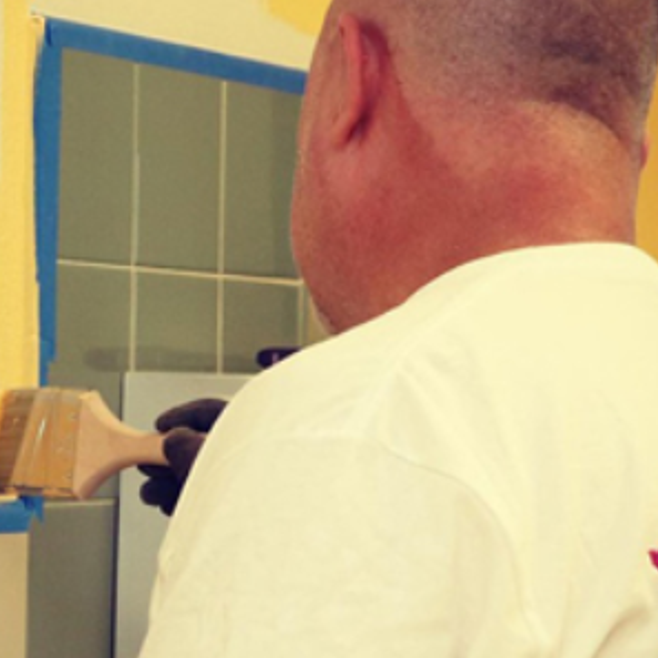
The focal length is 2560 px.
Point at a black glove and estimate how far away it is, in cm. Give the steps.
Location: (178, 450)
Endpoints: (151, 506), (204, 397)
Apparent size = √((204 − 151)² + (506 − 397)²) = 121 px
Actual size ≈ 8.3 cm
Depth = focal length × actual size ÷ apparent size = 2560 × 8.3 ÷ 121 = 175.6 cm
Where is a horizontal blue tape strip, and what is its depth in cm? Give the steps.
Location: (171, 56)
Endpoints: (45, 29), (302, 83)
Apparent size = √((302 − 45)² + (83 − 29)²) = 263 px
Actual size ≈ 19.7 cm
Depth = focal length × actual size ÷ apparent size = 2560 × 19.7 ÷ 263 = 191.8 cm
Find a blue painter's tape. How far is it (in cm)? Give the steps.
Location: (47, 198)
Endpoints: (43, 384), (47, 43)
Apparent size = √((47 − 43)² + (384 − 43)²) = 341 px
Actual size ≈ 24.5 cm
Depth = focal length × actual size ÷ apparent size = 2560 × 24.5 ÷ 341 = 183.9 cm
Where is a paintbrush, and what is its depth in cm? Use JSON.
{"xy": [54, 444], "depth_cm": 175.2}
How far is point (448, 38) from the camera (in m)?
1.408
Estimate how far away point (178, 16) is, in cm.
196.0
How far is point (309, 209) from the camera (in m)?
1.483
